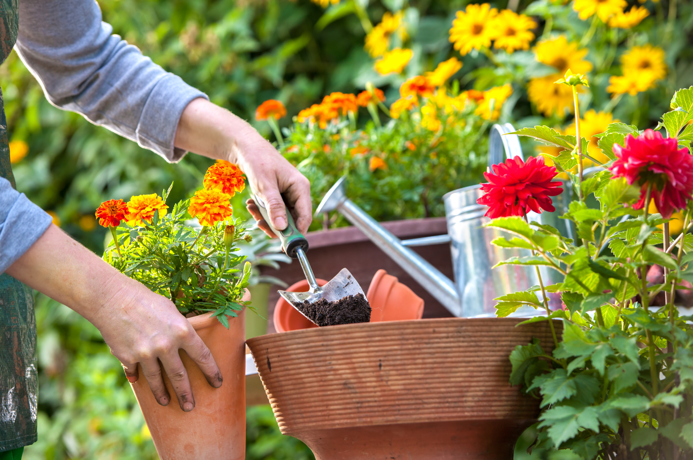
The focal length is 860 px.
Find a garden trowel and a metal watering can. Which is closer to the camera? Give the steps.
Garden trowel: at (298, 252), depth ≈ 109.2 cm
Metal watering can: at (463, 244), depth ≈ 130.2 cm
Comparison: 109.2 < 130.2
Answer: garden trowel
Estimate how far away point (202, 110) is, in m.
1.19
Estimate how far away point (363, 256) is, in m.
1.43
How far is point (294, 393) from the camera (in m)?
0.91
